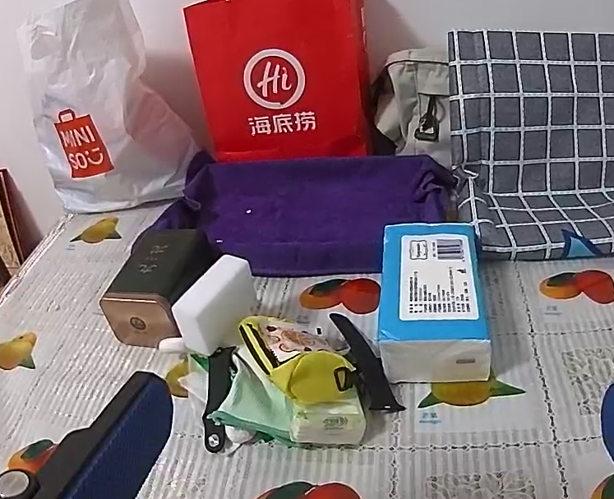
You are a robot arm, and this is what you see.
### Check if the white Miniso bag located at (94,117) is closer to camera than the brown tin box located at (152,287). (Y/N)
N.

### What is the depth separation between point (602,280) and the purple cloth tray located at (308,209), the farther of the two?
20cm.

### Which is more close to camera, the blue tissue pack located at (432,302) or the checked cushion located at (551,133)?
The blue tissue pack.

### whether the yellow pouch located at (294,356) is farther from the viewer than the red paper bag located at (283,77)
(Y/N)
N.

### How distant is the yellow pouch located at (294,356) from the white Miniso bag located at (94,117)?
46cm.

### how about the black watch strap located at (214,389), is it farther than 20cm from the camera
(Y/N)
Y.

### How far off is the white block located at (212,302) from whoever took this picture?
42cm.

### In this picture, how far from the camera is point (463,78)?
56cm.

